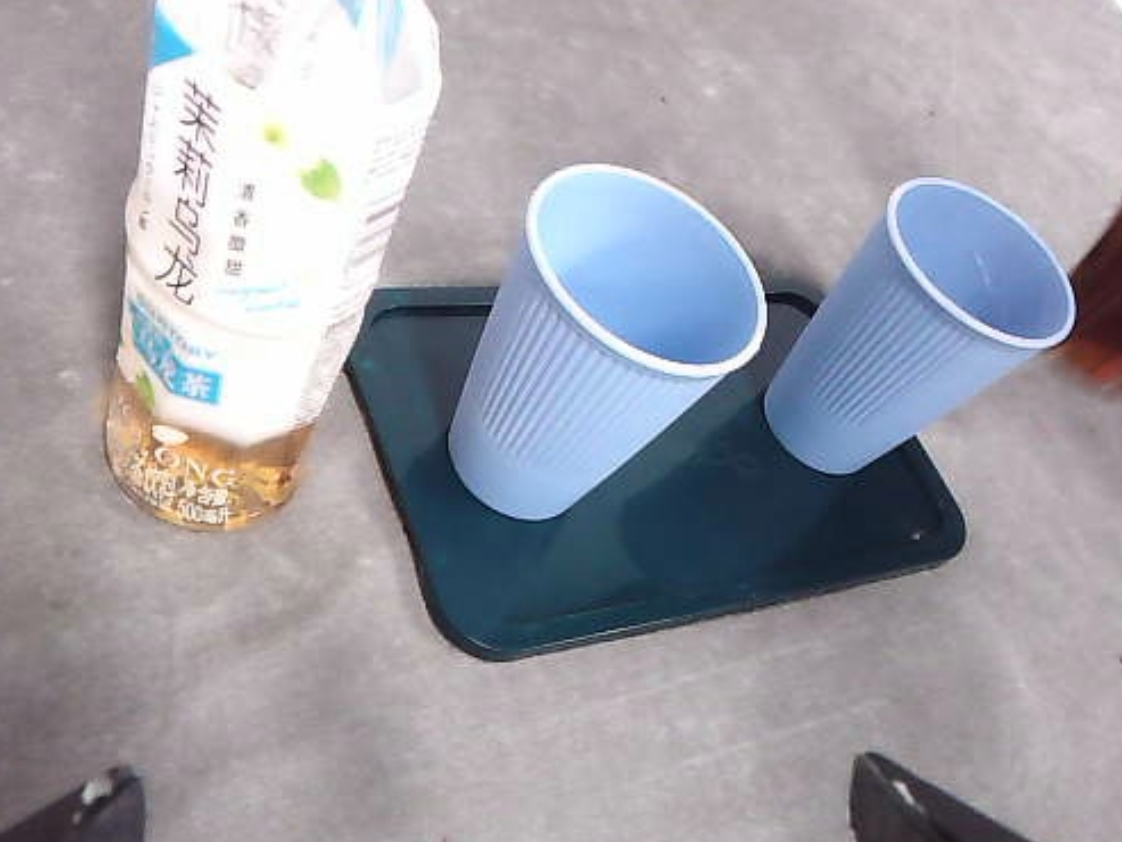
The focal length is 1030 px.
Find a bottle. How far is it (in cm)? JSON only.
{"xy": [287, 103], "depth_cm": 20.9}
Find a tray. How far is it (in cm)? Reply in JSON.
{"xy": [713, 524], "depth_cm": 42.4}
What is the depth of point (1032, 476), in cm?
52.6
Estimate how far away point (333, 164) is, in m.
0.220
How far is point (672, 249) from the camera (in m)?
0.354
